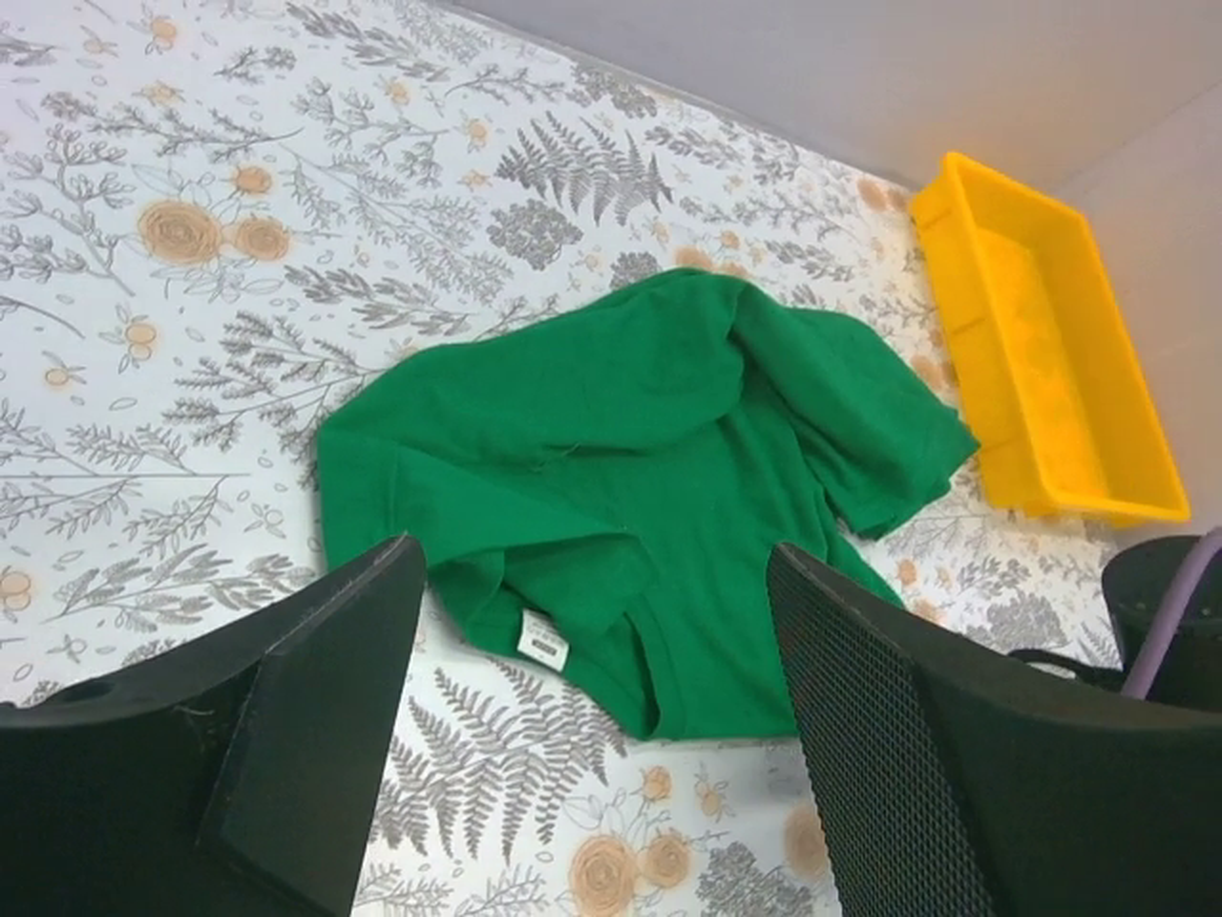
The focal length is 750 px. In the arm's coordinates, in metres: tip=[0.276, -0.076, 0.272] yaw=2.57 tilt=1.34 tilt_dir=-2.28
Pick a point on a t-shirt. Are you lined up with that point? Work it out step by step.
T-shirt: pixel (650, 449)
Spot straight below the gripper: (321, 695)
Offset right in the image ≈ 0.184 m
Offset up in the image ≈ 0.170 m
Image right, in the arm's axes = (cos(yaw), sin(yaw)) = (cos(2.57), sin(2.57)) = (-0.841, 0.541)
Image up, in the arm's axes = (-sin(yaw), cos(yaw)) = (-0.541, -0.841)
Move = offset right · image right + offset up · image up = 0.184 · (-0.841, 0.541) + 0.170 · (-0.541, -0.841) = (-0.247, -0.043) m
New position = tip + move = (0.276, -0.076) + (-0.247, -0.043) = (0.029, -0.119) m
Distance to move = √((-0.247)² + (-0.043)²) = 0.251 m
Lined up (within 0.02 m)? 0.251 ≥ 0.02, so no
